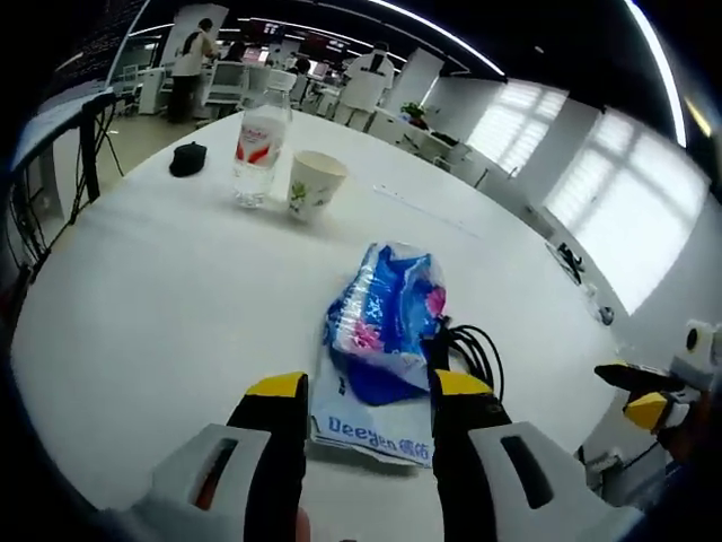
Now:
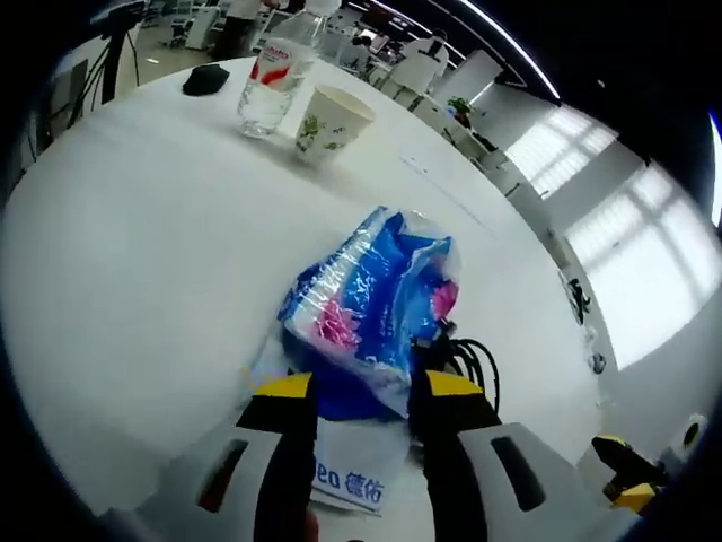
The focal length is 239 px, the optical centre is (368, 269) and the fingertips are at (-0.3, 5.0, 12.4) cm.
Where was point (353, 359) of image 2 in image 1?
[384, 355]
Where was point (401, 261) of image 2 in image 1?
[397, 281]
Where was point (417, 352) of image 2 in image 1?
[425, 344]
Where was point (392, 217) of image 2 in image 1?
[382, 250]
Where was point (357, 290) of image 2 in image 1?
[372, 310]
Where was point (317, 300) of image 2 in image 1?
[348, 324]
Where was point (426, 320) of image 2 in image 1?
[427, 319]
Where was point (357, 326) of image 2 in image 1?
[378, 335]
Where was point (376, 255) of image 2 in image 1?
[379, 282]
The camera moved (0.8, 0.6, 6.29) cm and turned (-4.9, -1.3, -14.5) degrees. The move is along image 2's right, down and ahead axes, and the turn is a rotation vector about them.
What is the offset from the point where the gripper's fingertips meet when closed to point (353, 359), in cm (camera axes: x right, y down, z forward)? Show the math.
In image 1: (384, 355)
Lens distortion: too large to triangulate
Depth by eye ≈ 11.6 cm
Right of the camera ≈ -0.8 cm
Down from the camera ≈ 4.6 cm
From the fingertips = (right, down, depth) − fingertips = (-0.8, 4.6, 11.6) − (-0.3, 5.0, 12.4) = (-0.5, -0.4, -0.8) cm
Between the fingers? yes
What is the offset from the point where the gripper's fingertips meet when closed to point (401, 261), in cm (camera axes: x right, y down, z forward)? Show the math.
In image 1: (397, 281)
Lens distortion: small
Without the rotation = (397, 281) rotated by (4.9, 1.3, 14.5) degrees = (401, 268)
Parallax in y = 268 − 261 = 7 px, too small to triangulate
Depth by eye ≈ 17.3 cm
Right of the camera = (x − centre x) × depth ÷ focal length = (401 − 368) × 17.3 ÷ 239 = 2.4 cm
Down from the camera = (y − centre y) × depth ÷ focal length = (261 − 269) × 17.3 ÷ 239 = -0.6 cm
From the fingertips = (right, down, depth) − fingertips = (2.4, -0.6, 17.3) − (-0.3, 5.0, 12.4) = (2.7, -5.6, 4.9) cm
Between the fingers? no
